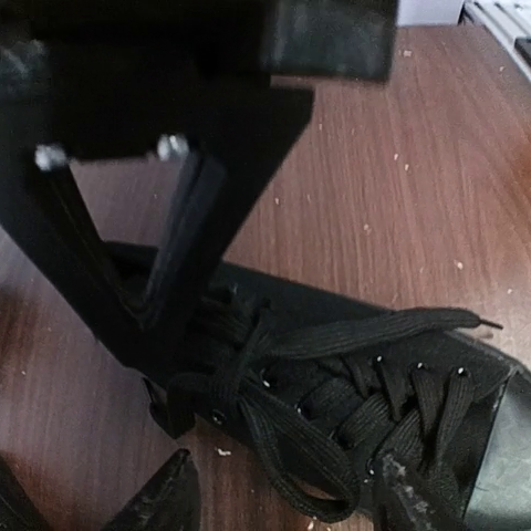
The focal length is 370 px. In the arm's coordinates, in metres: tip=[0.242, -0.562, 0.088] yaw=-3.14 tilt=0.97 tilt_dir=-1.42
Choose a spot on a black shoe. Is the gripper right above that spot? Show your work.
Black shoe: at (332, 384)
Spot straight below the gripper: (305, 470)
Gap right in the picture ≈ 0.011 m
Gap up in the picture ≈ 0.031 m
Picture right, in the arm's axes = (cos(yaw), sin(yaw)) = (cos(-3.14), sin(-3.14)) = (-1.000, -0.002)
Picture up, in the arm's axes = (-sin(yaw), cos(yaw)) = (0.002, -1.000)
Move = gap right * picture right + gap up * picture up = 0.011 * (-1.000, -0.002) + 0.031 * (0.002, -1.000) = (-0.011, -0.031) m
New position = tip + move = (0.242, -0.562) + (-0.011, -0.031) = (0.231, -0.593) m
Distance to move = sqrt((-0.011)^2 + (-0.031)^2) = 0.033 m
Lined up (within 0.02 m)? 0.033 >= 0.02, so no
